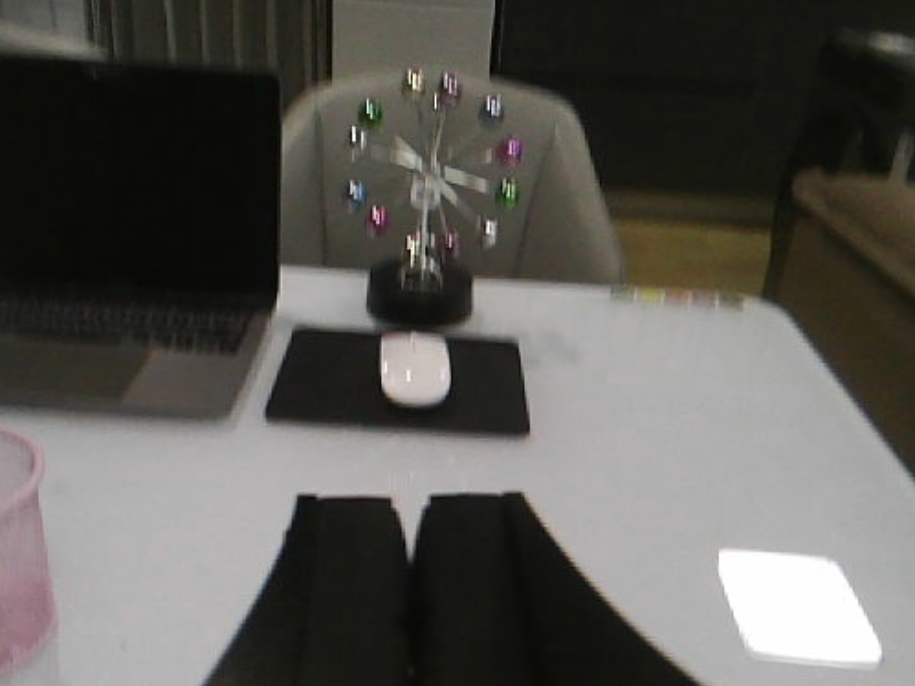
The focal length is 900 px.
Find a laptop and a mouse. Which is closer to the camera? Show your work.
Laptop: at (121, 180), depth ≈ 85.0 cm
Mouse: at (415, 358), depth ≈ 74.8 cm
Compare the depths: 74.8 < 85.0
Closer to the camera: mouse
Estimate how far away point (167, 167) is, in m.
0.844
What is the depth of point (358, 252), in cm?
112.0
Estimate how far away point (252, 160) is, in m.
0.838
